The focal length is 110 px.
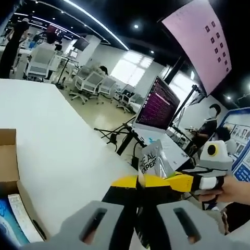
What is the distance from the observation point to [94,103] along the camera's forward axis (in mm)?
3169

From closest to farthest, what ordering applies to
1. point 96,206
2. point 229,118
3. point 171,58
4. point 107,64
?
point 96,206, point 229,118, point 171,58, point 107,64

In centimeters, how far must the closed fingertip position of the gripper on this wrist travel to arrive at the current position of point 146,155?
4.1

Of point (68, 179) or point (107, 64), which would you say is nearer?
point (68, 179)

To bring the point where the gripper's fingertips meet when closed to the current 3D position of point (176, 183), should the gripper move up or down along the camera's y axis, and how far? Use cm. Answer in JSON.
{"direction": "down", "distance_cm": 3.3}

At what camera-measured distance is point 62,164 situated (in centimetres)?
25.6

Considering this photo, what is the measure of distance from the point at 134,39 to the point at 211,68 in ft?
14.005

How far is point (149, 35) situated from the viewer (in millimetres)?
2697

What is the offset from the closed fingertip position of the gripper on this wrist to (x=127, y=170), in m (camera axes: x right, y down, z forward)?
(-0.007, 0.116, 0.255)

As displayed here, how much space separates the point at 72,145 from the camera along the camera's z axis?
34.2 centimetres

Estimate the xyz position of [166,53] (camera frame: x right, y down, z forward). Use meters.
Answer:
(1.428, -2.688, 3.245)

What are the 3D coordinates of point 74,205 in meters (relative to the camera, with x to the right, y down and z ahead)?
(-0.118, 0.174, 0.174)

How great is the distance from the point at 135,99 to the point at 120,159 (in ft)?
12.707

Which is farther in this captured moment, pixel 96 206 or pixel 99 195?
pixel 99 195

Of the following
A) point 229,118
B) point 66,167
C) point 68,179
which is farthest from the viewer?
point 229,118

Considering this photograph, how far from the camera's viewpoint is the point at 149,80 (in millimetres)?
4356

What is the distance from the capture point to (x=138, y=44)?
3727 millimetres

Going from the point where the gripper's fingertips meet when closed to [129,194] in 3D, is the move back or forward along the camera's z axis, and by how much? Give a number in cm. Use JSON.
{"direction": "back", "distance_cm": 5.6}

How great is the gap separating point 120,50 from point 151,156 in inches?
232.32

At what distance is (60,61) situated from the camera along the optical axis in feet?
12.169

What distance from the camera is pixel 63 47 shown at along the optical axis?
4136mm

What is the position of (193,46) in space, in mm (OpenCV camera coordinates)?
(288, -357, 321)

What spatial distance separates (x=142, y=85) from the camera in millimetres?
4452

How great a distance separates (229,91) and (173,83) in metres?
2.309

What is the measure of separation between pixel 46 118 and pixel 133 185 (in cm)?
44.4

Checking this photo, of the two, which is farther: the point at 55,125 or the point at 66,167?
the point at 55,125

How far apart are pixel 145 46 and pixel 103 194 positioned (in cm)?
478.8
